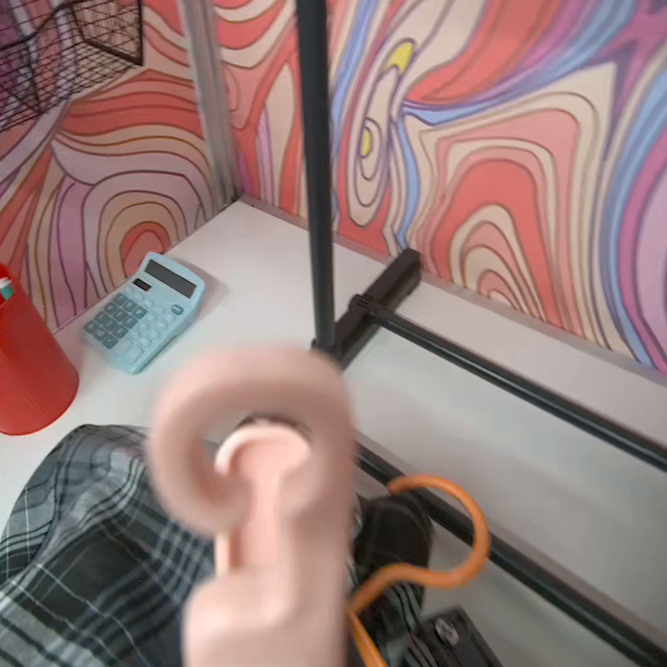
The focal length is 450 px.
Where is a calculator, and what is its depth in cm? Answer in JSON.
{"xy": [146, 316], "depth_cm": 58.5}
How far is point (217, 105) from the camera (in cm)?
71.7
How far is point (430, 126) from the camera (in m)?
0.540
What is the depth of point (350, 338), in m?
0.527
